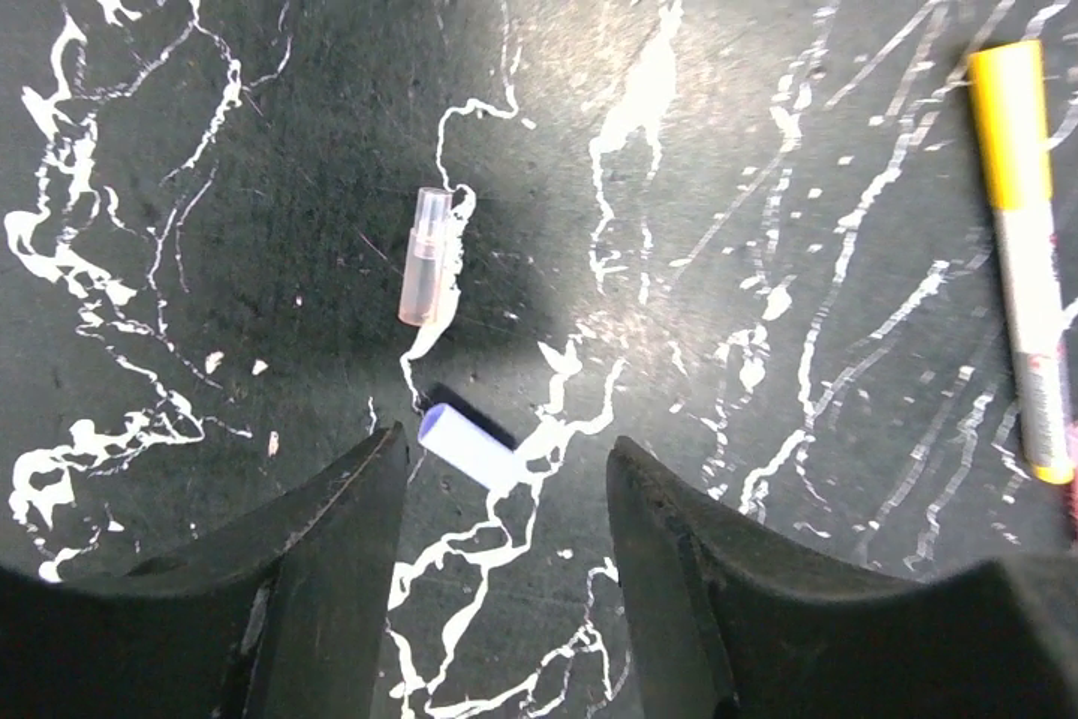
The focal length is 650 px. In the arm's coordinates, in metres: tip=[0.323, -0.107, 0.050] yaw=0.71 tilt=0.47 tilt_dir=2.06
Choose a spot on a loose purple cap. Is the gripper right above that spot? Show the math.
Loose purple cap: at (467, 447)
Where the gripper would land: (492, 381)
Gap right in the picture: about -0.008 m
Gap up in the picture: about -0.015 m
Picture right, in the arm's axes = (cos(yaw), sin(yaw)) = (cos(0.71), sin(0.71)) = (0.758, 0.652)
Picture up, in the arm's axes = (-sin(yaw), cos(yaw)) = (-0.652, 0.758)
Move = gap right * picture right + gap up * picture up = -0.008 * (0.758, 0.652) + (-0.015) * (-0.652, 0.758) = (0.004, -0.017) m
New position = tip + move = (0.323, -0.107) + (0.004, -0.017) = (0.327, -0.124) m
Distance to move = sqrt(0.004^2 + (-0.017)^2) = 0.017 m
Lined up (within 0.02 m)? 0.017 < 0.02, so yes
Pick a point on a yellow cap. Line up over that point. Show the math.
Yellow cap: at (1006, 120)
Where the gripper would land: (492, 381)
Gap right in the picture: about 0.124 m
Gap up in the picture: about 0.069 m
Picture right, in the arm's axes = (cos(yaw), sin(yaw)) = (cos(0.71), sin(0.71)) = (0.758, 0.652)
Picture up, in the arm's axes = (-sin(yaw), cos(yaw)) = (-0.652, 0.758)
Move = gap right * picture right + gap up * picture up = 0.124 * (0.758, 0.652) + 0.069 * (-0.652, 0.758) = (0.049, 0.133) m
New position = tip + move = (0.323, -0.107) + (0.049, 0.133) = (0.372, 0.026) m
Distance to move = sqrt(0.049^2 + 0.133^2) = 0.142 m
Lined up before the move (within 0.02 m)? 0.142 >= 0.02, so no
